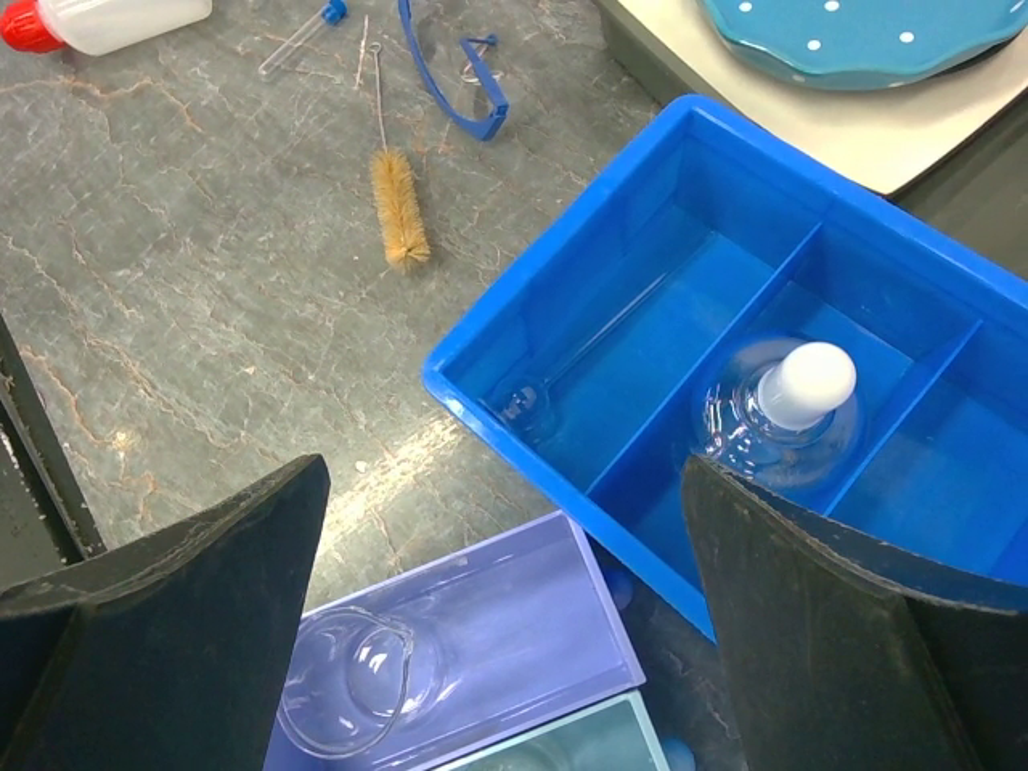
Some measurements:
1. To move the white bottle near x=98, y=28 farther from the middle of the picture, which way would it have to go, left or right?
left
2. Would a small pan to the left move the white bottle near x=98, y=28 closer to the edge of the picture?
no
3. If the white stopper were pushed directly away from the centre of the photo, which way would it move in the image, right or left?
right
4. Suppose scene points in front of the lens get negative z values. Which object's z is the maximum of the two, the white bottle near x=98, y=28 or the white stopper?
the white stopper
